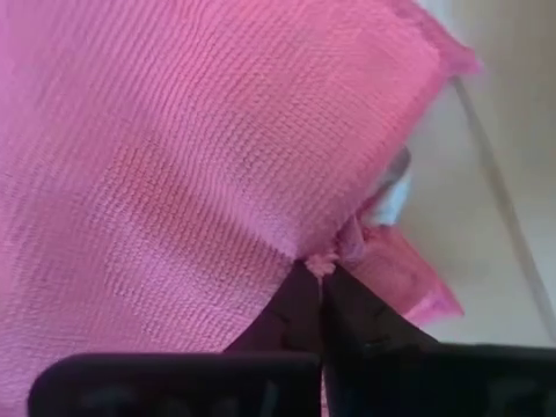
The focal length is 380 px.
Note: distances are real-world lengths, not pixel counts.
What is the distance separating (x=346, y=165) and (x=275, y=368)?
7.5cm

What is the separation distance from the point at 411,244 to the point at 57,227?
0.106m

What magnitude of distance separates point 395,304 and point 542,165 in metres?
0.055

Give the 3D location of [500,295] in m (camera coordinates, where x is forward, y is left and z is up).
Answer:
(0.111, -0.066, -0.026)

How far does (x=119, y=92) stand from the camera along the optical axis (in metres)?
0.103

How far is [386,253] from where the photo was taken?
0.109 meters

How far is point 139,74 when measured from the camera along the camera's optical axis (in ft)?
0.332

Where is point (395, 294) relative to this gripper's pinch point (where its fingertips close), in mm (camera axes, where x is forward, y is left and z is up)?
(1, -26, -6)

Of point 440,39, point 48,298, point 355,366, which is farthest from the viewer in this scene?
point 48,298

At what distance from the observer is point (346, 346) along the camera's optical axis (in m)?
0.068

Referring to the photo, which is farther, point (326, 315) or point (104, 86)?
point (104, 86)

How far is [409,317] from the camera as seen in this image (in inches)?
4.40

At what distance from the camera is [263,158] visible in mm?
103

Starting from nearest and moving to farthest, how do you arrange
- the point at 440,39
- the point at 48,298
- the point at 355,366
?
the point at 355,366
the point at 440,39
the point at 48,298

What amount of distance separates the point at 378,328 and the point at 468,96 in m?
0.069

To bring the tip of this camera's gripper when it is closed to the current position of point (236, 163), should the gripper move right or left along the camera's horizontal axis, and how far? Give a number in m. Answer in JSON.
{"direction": "left", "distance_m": 0.020}

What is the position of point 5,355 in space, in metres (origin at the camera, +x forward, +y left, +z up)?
(0.120, 0.089, -0.048)

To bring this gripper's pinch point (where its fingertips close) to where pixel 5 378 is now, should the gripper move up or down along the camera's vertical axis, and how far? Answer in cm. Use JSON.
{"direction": "down", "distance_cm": 3.8}

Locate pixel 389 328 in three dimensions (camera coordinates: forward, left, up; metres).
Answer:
(0.066, -0.020, -0.021)

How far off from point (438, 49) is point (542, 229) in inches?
2.27

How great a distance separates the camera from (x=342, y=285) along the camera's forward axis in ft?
0.283

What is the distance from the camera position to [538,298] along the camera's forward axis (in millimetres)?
110

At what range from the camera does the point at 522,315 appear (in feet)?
0.367

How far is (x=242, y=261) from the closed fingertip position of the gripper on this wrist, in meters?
0.020

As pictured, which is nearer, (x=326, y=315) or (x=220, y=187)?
(x=326, y=315)

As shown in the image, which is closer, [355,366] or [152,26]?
[355,366]
